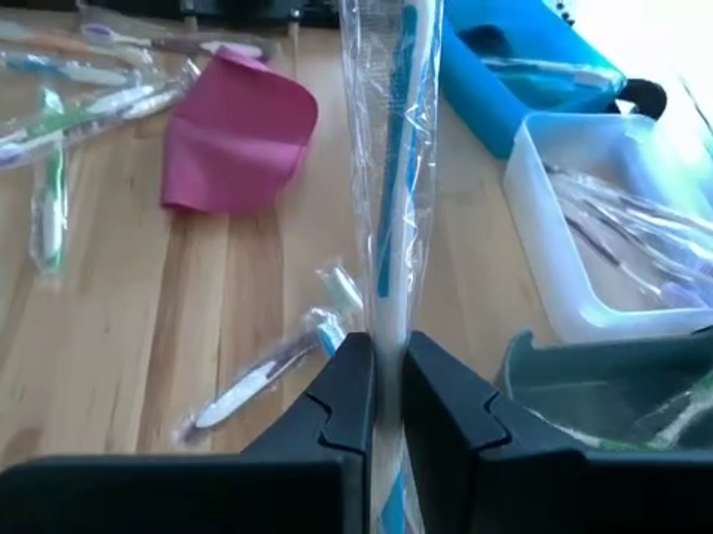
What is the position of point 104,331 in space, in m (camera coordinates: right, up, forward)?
(-0.170, -0.043, 0.319)

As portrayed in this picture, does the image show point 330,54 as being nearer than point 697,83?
Yes

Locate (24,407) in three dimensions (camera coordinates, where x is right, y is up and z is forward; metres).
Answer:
(-0.203, -0.086, 0.287)

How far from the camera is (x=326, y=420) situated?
2.56 inches

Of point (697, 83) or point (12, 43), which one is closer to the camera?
point (12, 43)

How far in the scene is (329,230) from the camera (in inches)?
15.25

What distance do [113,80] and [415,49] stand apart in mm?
432

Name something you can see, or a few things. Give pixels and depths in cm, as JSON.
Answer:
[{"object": "wrapped blue toothbrush", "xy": [398, 165], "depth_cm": 9.9}]

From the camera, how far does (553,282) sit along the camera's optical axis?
0.358 metres

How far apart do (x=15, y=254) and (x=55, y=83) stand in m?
0.185

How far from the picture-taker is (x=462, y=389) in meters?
0.076

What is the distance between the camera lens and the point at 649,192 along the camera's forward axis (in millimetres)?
410

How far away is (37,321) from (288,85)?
26.9 cm

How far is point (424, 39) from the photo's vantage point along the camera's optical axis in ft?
0.325

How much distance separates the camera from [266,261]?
0.364 metres

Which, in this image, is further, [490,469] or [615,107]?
[615,107]

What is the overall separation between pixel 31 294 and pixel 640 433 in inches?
16.51

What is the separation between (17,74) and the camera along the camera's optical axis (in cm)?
43.1
